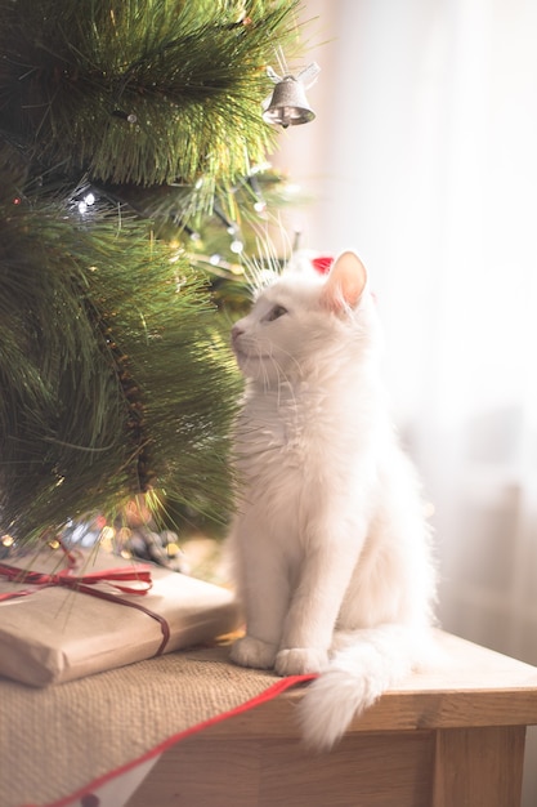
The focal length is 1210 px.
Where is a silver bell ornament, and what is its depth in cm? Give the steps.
Pixel: (290, 98)
Opposite edges: (278, 124), (313, 62)
Apparent size = sqrt((313 - 278)^2 + (124 - 62)^2) = 71 px
Physical size: about 5.4 cm
Depth = focal length * physical size / apparent size = 1210 * 5.4 / 71 = 92.0 cm
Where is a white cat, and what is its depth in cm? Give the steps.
Pixel: (323, 503)
Opposite edges: (304, 271), (343, 731)
Apparent size = sqrt((343 - 304)^2 + (731 - 271)^2) = 462 px
Physical size: about 37.3 cm
Depth = focal length * physical size / apparent size = 1210 * 37.3 / 462 = 97.7 cm
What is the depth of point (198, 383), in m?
0.860
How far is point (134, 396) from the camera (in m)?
0.844
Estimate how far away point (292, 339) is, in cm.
98.2
